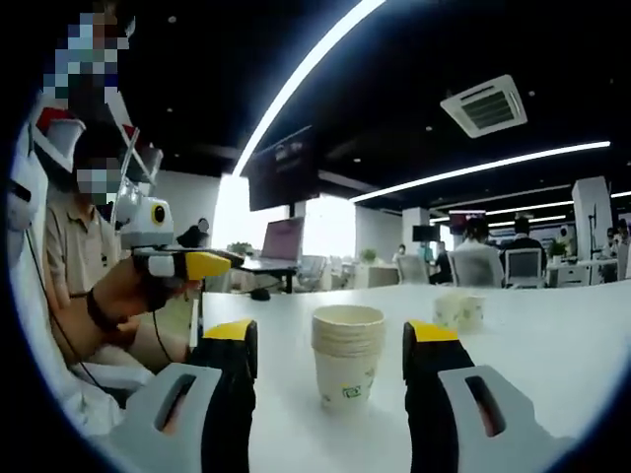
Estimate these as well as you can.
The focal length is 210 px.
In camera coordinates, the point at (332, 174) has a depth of 4.708 m.
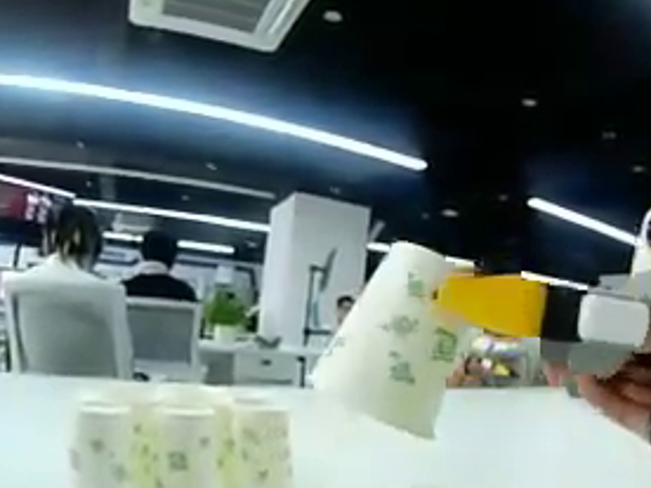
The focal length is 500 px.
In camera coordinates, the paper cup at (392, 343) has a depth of 0.234 m.
